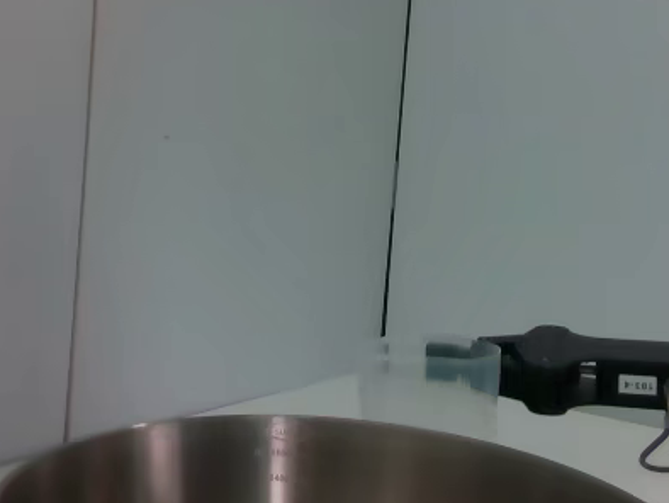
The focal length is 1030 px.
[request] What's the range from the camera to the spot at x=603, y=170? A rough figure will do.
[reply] That's 35 inches.
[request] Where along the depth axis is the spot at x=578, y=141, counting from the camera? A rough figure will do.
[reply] About 35 inches from the camera.
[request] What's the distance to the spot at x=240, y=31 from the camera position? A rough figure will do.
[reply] I'd estimate 30 inches.
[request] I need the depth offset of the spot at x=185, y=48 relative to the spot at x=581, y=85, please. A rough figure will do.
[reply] Approximately -7 inches.
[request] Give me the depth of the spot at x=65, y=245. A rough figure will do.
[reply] Estimated at 26 inches.
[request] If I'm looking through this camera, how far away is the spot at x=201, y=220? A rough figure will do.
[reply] About 30 inches from the camera.
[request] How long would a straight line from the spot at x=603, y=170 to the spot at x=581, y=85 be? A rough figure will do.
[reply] I get 3 inches.
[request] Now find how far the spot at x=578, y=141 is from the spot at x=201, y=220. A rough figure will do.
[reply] Around 14 inches.
